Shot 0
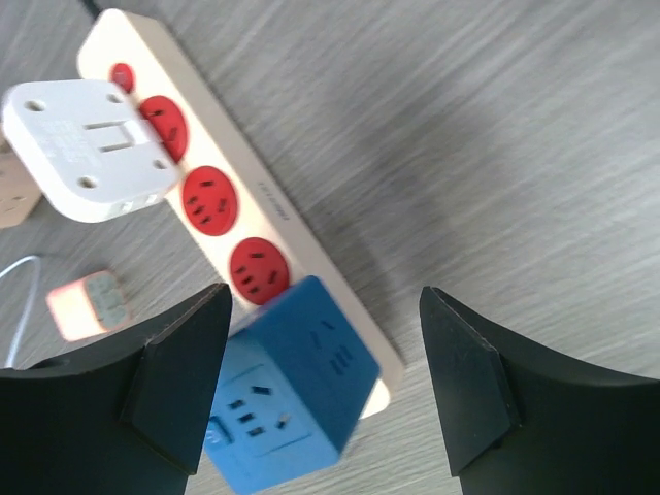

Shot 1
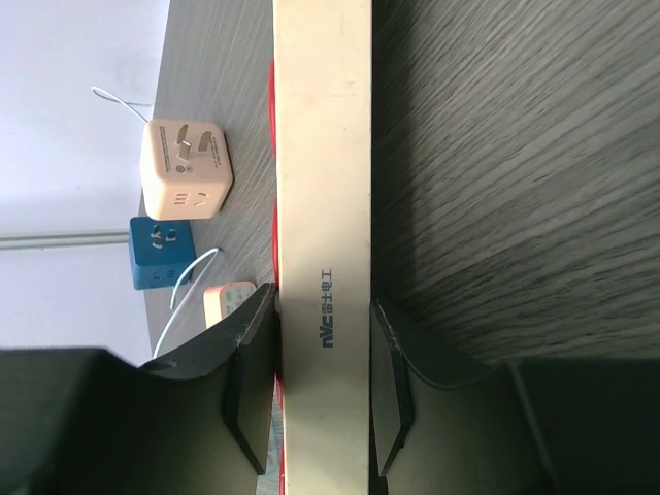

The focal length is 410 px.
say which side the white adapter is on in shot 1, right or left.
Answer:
left
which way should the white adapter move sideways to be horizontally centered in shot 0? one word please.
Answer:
right
